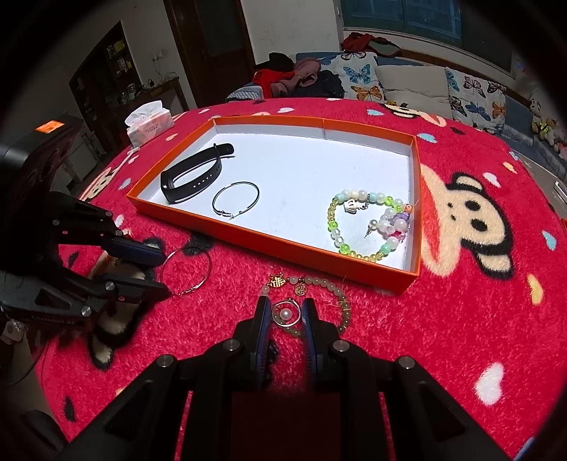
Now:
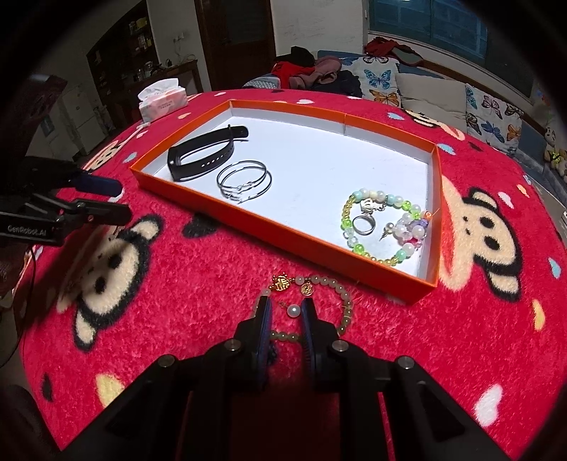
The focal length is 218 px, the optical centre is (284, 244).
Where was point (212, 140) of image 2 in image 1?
[201, 160]
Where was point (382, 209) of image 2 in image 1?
[365, 207]
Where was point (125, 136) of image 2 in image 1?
[118, 162]
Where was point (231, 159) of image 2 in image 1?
[219, 177]
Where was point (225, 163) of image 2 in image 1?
[214, 182]
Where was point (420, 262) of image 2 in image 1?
[405, 253]
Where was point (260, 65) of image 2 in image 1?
[242, 73]
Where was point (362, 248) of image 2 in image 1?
[348, 247]
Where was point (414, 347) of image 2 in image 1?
[407, 334]
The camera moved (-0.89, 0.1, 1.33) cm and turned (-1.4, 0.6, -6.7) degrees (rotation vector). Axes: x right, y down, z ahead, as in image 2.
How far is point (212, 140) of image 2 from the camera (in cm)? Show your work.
Match in image 1: (201, 160)
Lens distortion: too large to triangulate
Depth ~ 24.3 cm
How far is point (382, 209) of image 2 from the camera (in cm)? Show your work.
Match in image 1: (365, 207)
Lens distortion: too large to triangulate
Depth ~ 16.9 cm
